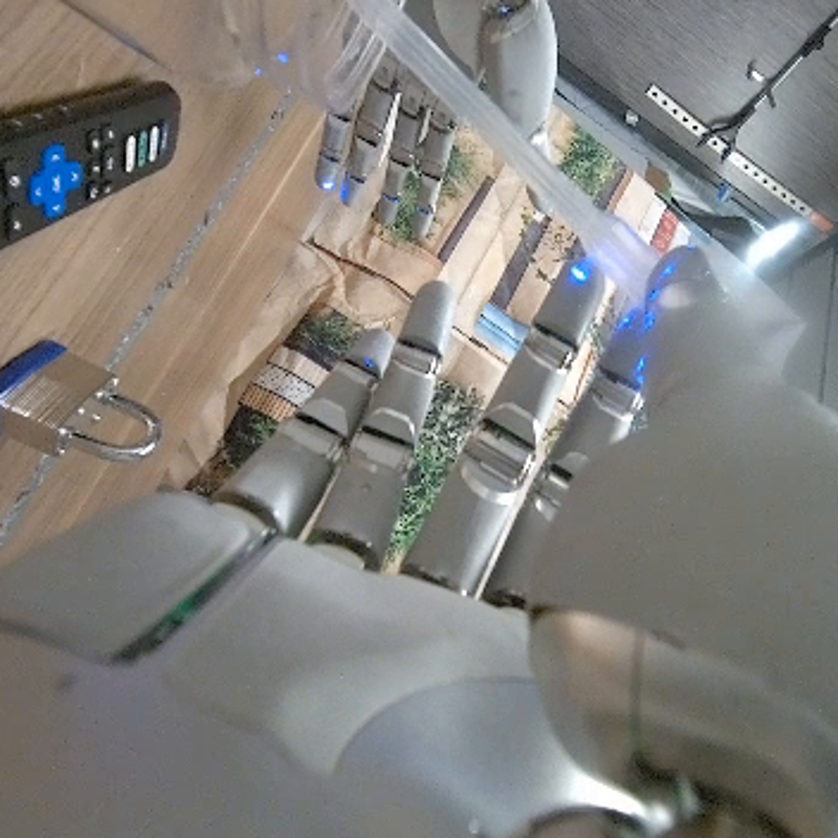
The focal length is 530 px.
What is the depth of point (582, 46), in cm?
184.4
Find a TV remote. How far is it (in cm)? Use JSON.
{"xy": [27, 167], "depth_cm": 20.2}
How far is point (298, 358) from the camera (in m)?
0.685
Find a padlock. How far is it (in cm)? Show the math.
Position in the image: (48, 391)
Opposite edges: (49, 452), (92, 365)
Size in the image = √((92 - 49)² + (452 - 365)²) = 97 px
True size ≈ 5.0 cm
Depth = focal length × true size / size in the image = 530 × 5.0 / 97 = 27.3 cm
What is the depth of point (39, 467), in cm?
34.2
